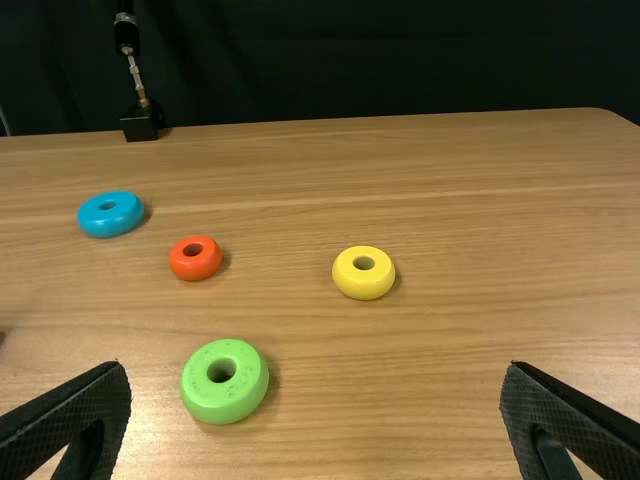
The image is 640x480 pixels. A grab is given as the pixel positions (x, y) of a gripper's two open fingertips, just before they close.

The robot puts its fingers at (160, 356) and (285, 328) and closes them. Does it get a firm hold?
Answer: No

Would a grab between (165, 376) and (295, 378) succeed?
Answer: Yes

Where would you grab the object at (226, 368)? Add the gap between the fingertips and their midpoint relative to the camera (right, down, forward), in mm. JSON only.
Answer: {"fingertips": [[167, 413], [283, 364]], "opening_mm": 75, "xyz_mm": [-53, 91, 241]}

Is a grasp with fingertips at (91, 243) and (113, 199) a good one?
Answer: Yes

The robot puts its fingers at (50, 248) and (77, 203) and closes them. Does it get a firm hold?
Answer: No

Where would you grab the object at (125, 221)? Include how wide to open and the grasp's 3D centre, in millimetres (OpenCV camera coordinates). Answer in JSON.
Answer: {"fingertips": [[70, 234], [154, 206]], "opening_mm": 82, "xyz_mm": [-203, -23, 394]}

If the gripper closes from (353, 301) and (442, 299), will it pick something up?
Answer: No

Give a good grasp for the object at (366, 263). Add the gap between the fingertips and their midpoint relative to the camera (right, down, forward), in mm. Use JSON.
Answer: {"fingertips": [[319, 276], [406, 282]], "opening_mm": 69, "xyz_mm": [39, 30, 311]}

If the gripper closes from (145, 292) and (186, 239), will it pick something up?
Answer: No

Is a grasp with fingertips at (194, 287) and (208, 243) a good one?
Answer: Yes

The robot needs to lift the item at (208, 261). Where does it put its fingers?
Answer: [[159, 275], [234, 253]]

